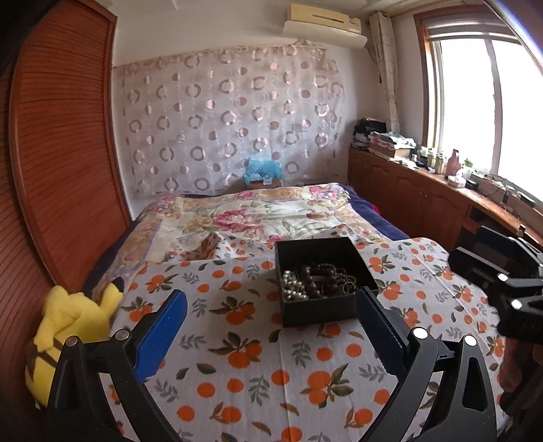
Operator: What's the 3D distance pixel (218,206) to the bed at (258,218) in m? No need to be exact. Tell me briefly.
Robot: That's roughly 0.3 metres.
Operator: Based on this photo, what's the distance between pixel (434,174) and pixel (298,56) in m? No need to be exact. Tell me briefly.
Robot: Somewhere around 1.7 metres.
Operator: Which is nearer in depth, the bed at (258,218) or pixel (330,404)? Tell me briefly.
Robot: Pixel (330,404) is in front.
Operator: quick q: pixel (434,174) under 0.67 metres from the cam?
Robot: No
Operator: Order pixel (293,176) and pixel (218,206) by distance to the camera: which is closest? Tell me briefly.
Robot: Pixel (218,206) is closest.
Operator: Kindly provide the distance between pixel (293,176) and pixel (367,198). Measure in m. No need to be exact. Tell me briefly.
Robot: Roughly 0.8 metres.
Operator: please estimate depth for pixel (367,198)
Measure in m. No need to be exact. Tell me briefly.
Robot: I'd estimate 2.0 metres.
